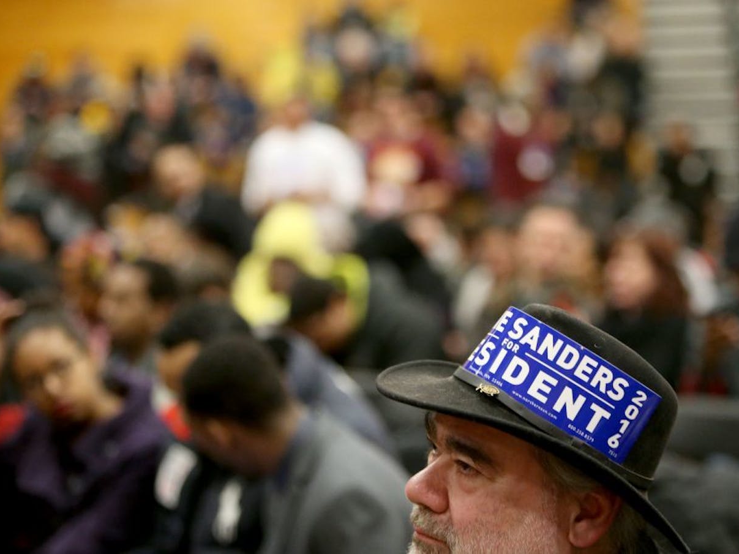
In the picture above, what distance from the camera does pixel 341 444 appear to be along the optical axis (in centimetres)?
283

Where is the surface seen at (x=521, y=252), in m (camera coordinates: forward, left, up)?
(5.54, -0.74, 0.12)

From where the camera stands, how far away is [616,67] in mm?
12239

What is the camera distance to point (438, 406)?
5.09 feet

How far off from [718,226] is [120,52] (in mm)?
9955

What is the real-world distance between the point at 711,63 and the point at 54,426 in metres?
11.5

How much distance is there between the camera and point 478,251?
7.56 m

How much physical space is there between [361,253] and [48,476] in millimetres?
2976

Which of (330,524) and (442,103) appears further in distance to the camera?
(442,103)

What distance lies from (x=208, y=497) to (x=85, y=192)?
702cm

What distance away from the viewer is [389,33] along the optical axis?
47.6ft

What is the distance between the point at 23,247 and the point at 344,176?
270 centimetres

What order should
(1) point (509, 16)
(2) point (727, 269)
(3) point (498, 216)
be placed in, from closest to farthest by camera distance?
1. (2) point (727, 269)
2. (3) point (498, 216)
3. (1) point (509, 16)

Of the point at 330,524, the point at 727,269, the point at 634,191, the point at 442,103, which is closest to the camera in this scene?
the point at 330,524

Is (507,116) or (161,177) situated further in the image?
(507,116)

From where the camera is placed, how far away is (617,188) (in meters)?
11.1

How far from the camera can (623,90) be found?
39.8 ft

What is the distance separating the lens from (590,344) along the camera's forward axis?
5.24 ft

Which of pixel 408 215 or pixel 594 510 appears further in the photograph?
pixel 408 215

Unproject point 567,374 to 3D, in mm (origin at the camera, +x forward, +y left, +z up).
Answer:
(1577, -272, -134)

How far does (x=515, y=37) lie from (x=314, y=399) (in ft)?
42.6

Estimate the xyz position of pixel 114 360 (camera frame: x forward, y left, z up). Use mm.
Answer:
(4502, 993, -327)

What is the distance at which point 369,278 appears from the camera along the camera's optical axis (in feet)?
17.4
